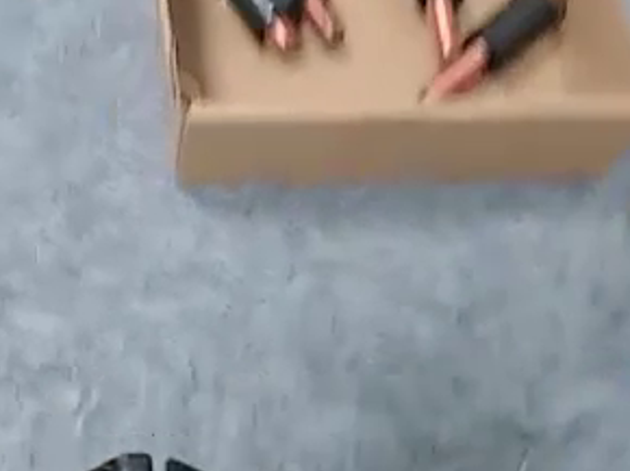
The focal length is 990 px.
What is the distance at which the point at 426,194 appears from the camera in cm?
33.7

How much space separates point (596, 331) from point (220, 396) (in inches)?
4.70

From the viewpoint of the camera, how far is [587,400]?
1.002 feet

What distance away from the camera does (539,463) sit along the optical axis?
292mm

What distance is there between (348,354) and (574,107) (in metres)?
0.101

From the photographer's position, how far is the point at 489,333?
313mm

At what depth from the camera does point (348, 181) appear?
0.333 m

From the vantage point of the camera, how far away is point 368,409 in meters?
0.293

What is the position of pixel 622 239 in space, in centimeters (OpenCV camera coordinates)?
(9.9, 0.2, 33.9)

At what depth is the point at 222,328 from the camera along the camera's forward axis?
0.987 feet

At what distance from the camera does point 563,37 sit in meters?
0.371

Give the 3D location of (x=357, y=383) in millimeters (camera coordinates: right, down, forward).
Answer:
(13, 44, 298)

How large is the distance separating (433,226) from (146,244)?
94 mm

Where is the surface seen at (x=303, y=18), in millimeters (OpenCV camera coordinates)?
(-5, -77, 363)

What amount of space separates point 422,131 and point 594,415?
10.0 cm

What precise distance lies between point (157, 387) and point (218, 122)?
81 millimetres

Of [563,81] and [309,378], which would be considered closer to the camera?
[309,378]

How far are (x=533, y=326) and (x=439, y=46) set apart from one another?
108 millimetres

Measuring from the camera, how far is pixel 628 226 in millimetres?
342
